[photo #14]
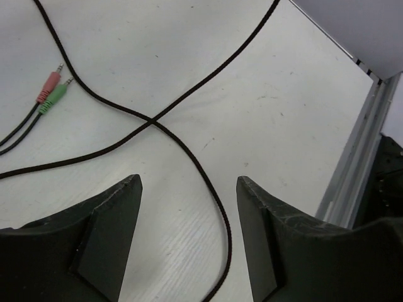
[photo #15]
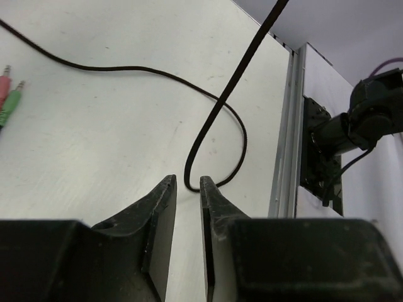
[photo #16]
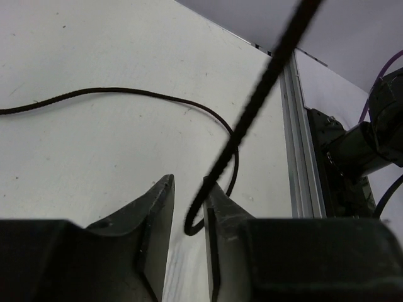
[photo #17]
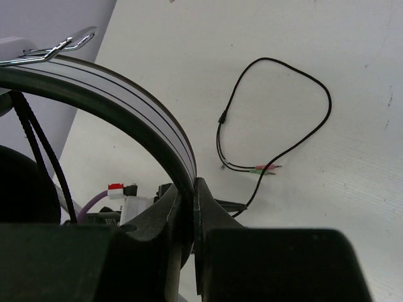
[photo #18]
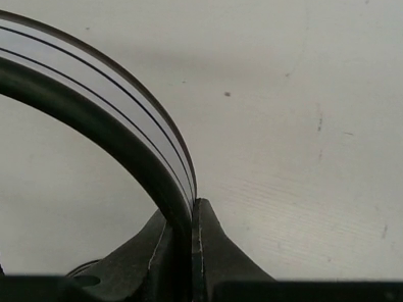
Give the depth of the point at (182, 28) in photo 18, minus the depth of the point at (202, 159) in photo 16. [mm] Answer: 258
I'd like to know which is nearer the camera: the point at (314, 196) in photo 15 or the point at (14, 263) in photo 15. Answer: point at (14, 263) in photo 15
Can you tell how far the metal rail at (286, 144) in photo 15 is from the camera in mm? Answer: 403
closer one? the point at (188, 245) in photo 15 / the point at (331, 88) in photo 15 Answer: point at (188, 245) in photo 15
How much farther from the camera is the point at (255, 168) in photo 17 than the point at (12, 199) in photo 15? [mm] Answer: 276
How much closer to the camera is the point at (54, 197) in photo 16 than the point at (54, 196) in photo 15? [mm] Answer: 27
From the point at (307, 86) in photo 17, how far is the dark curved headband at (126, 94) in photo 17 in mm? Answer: 415
